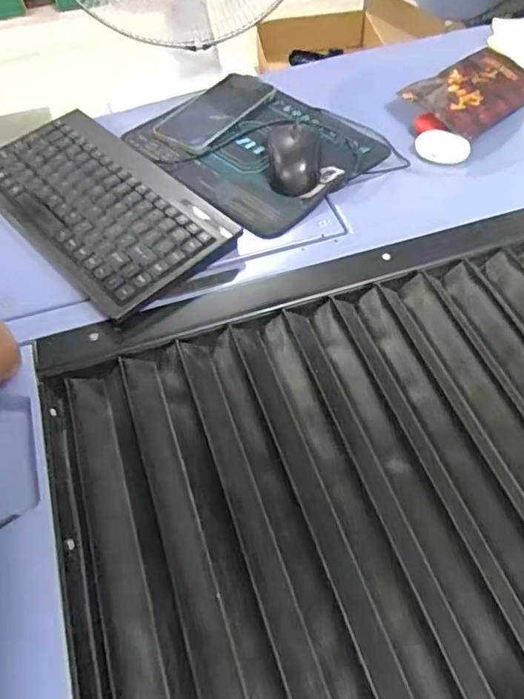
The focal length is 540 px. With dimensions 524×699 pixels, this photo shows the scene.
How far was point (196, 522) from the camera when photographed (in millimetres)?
400

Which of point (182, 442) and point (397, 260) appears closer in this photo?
point (182, 442)

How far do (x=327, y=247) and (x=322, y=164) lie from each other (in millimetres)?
123

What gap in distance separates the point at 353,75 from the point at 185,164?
29.2 centimetres

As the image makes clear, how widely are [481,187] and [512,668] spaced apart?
448 millimetres

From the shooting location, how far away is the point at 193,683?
338 millimetres

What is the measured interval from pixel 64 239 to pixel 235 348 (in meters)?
0.198

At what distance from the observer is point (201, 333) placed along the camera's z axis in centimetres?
47.7

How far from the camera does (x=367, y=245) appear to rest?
0.527 metres

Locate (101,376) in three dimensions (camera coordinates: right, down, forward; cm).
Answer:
(-13.3, 2.2, 45.7)

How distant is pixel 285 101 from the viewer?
680 mm

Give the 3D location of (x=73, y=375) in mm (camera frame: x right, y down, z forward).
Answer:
(-158, 21, 459)

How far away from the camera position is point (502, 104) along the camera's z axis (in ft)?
2.173

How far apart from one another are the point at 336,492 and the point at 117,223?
1.057 ft

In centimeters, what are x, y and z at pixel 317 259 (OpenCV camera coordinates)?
(5.4, -8.7, 52.1)

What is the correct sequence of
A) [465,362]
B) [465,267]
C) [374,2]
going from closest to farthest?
[465,362] < [465,267] < [374,2]

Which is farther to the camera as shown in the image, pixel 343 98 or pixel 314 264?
pixel 343 98

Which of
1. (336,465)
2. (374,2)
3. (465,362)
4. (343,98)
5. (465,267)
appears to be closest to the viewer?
(336,465)

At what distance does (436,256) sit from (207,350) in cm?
24.2

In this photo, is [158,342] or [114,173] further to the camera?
[114,173]

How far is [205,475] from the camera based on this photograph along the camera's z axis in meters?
0.418

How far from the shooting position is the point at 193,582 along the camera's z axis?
1.231 feet

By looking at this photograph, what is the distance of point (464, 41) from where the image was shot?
0.725 meters
